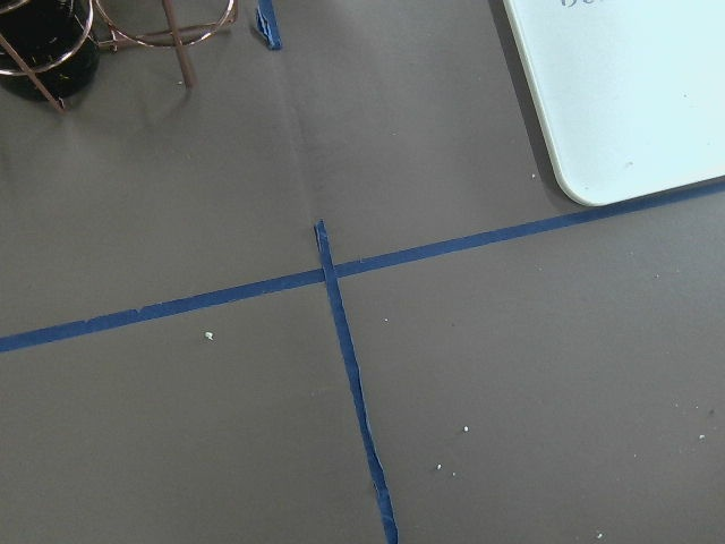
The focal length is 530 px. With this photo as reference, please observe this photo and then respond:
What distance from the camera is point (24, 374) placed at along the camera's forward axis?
1.109 feet

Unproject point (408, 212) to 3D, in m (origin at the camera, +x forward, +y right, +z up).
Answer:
(0.411, 0.035, 0.049)

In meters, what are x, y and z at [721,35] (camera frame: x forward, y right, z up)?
(0.503, 0.344, 0.230)

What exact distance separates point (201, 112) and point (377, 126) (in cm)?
13.3

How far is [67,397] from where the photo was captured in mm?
342

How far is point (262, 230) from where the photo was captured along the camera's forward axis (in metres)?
0.383

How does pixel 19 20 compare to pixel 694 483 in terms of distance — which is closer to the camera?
pixel 19 20

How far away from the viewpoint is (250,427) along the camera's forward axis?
365mm

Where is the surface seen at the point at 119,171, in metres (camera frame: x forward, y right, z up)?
(0.366, -0.169, 0.072)

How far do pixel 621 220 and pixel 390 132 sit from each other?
21.5 cm

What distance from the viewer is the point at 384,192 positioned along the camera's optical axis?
408 mm

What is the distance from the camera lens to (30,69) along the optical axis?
0.303m

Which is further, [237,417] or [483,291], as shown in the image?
[483,291]

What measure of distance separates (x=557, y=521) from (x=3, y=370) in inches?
16.07

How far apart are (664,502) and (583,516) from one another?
7.5cm

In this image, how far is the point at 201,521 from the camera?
35.0 centimetres

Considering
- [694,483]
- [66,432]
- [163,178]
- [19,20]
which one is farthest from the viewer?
[694,483]

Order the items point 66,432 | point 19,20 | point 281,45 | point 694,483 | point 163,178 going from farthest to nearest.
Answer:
point 694,483 → point 281,45 → point 163,178 → point 66,432 → point 19,20

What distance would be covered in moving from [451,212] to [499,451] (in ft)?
0.618

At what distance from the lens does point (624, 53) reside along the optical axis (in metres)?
0.474

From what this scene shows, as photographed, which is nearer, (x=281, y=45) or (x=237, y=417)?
(x=237, y=417)

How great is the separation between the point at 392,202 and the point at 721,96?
0.344 meters

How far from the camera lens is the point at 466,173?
16.76 inches
